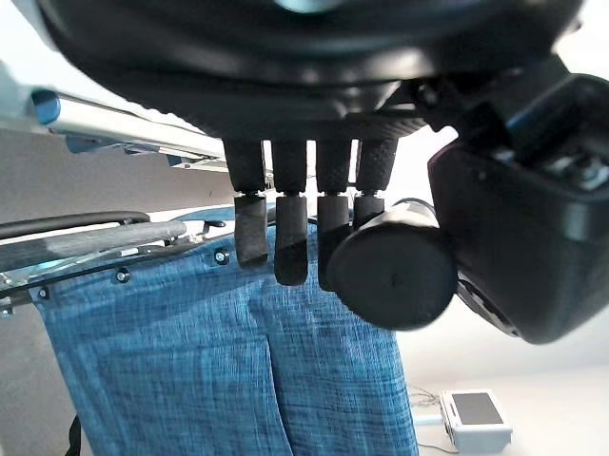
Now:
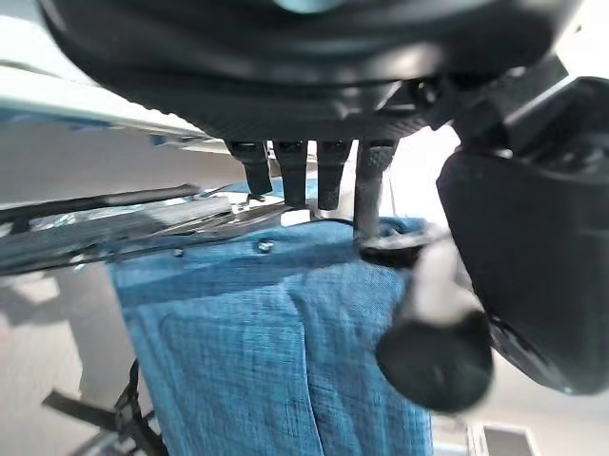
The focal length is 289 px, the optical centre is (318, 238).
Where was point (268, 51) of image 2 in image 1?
on the gripper
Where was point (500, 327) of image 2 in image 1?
on the gripper
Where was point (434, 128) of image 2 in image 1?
on the gripper
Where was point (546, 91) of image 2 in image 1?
on the gripper
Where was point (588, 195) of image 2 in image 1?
on the gripper
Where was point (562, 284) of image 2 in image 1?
on the gripper
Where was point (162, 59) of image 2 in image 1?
on the gripper
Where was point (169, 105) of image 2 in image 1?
on the gripper
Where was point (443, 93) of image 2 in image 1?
on the gripper
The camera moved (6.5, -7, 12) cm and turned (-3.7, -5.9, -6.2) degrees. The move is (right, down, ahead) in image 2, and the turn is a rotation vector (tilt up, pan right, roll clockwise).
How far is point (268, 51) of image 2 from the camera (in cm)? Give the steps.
Match in image 1: it moves with the camera, so can't triangulate
Estimated depth: about 5.6 cm
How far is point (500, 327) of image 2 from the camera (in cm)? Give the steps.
Match in image 1: it moves with the camera, so can't triangulate
Estimated depth: about 8.5 cm
